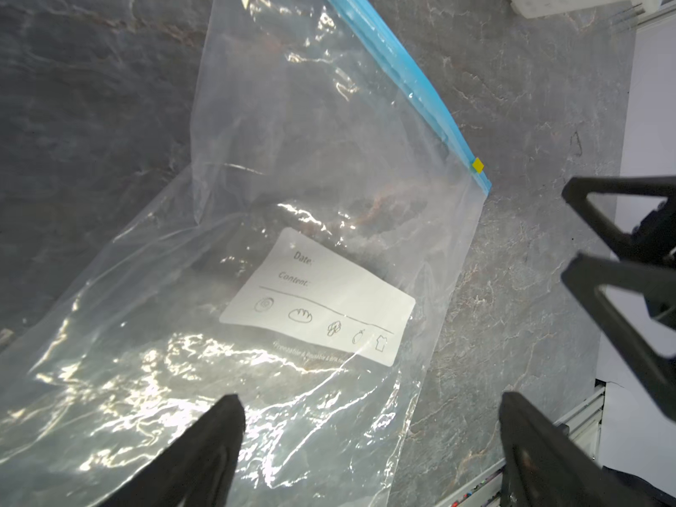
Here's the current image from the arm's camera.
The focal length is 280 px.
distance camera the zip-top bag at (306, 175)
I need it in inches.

~7.2 inches

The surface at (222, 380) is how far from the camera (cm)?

~17.0 centimetres

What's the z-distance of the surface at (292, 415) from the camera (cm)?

~19.4 centimetres

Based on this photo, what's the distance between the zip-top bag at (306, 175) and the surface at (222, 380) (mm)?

~124 millimetres

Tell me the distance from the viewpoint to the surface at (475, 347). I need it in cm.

~29.6 centimetres

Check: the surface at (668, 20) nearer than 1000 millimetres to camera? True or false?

true

